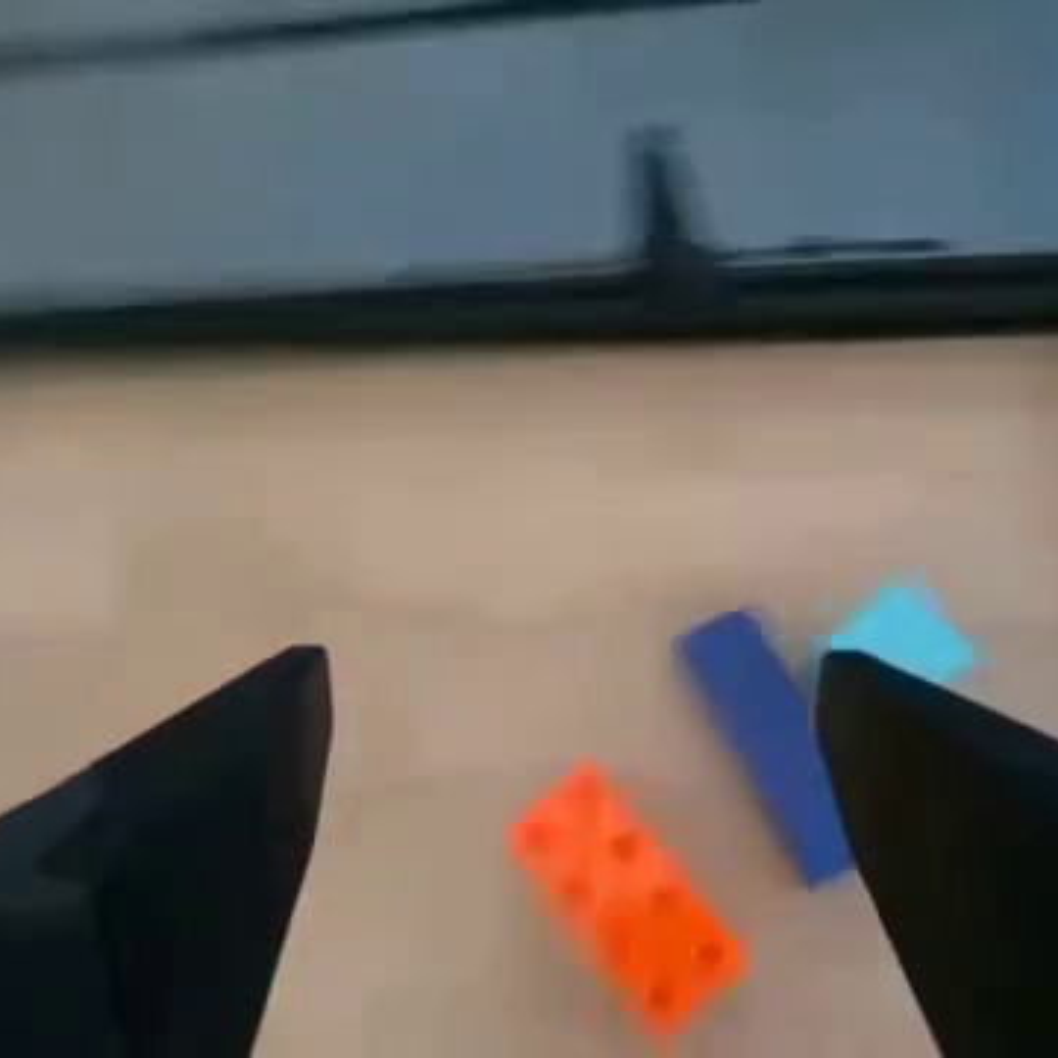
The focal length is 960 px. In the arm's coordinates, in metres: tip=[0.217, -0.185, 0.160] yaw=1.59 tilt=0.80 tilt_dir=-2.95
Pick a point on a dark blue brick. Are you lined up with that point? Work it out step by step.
Dark blue brick: pixel (768, 742)
Spot straight below the gripper: (642, 834)
Offset right in the image ≈ 0.035 m
Offset up in the image ≈ 0.023 m
Image right, in the arm's axes = (cos(yaw), sin(yaw)) = (cos(1.59), sin(1.59)) = (-0.019, 1.000)
Image up, in the arm's axes = (-sin(yaw), cos(yaw)) = (-1.000, -0.019)
Move = offset right × image right + offset up × image up = 0.035 × (-0.019, 1.000) + 0.023 × (-1.000, -0.019) = (-0.024, 0.035) m
Goal = tip + move = (0.217, -0.185) + (-0.024, 0.035) = (0.193, -0.150) m
Distance to move = √((-0.024)² + 0.035²) = 0.042 m
Lined up (within 0.02 m)? 0.042 ≥ 0.02, so no
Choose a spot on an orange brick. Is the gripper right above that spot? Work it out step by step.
Orange brick: pixel (633, 894)
Spot straight below the gripper: (642, 834)
Offset right in the image ≈ -0.003 m
Offset up in the image ≈ -0.015 m
Image right, in the arm's axes = (cos(yaw), sin(yaw)) = (cos(1.59), sin(1.59)) = (-0.019, 1.000)
Image up, in the arm's axes = (-sin(yaw), cos(yaw)) = (-1.000, -0.019)
Move = offset right × image right + offset up × image up = -0.003 × (-0.019, 1.000) + (-0.015) × (-1.000, -0.019) = (0.015, -0.003) m
Goal = tip + move = (0.217, -0.185) + (0.015, -0.003) = (0.232, -0.188) m
Distance to move = √(0.015² + (-0.003)²) = 0.015 m
Lined up (within 0.02 m)? 0.015 < 0.02, so yes
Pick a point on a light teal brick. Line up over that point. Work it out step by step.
Light teal brick: pixel (900, 630)
Spot straight below the gripper: (642, 834)
Offset right in the image ≈ 0.074 m
Offset up in the image ≈ 0.054 m
Image right, in the arm's axes = (cos(yaw), sin(yaw)) = (cos(1.59), sin(1.59)) = (-0.019, 1.000)
Image up, in the arm's axes = (-sin(yaw), cos(yaw)) = (-1.000, -0.019)
Move = offset right × image right + offset up × image up = 0.074 × (-0.019, 1.000) + 0.054 × (-1.000, -0.019) = (-0.055, 0.073) m
Goal = tip + move = (0.217, -0.185) + (-0.055, 0.073) = (0.162, -0.112) m
Distance to move = √((-0.055)² + 0.073²) = 0.091 m
Already lined up (within 0.02 m)? 0.091 ≥ 0.02, so no
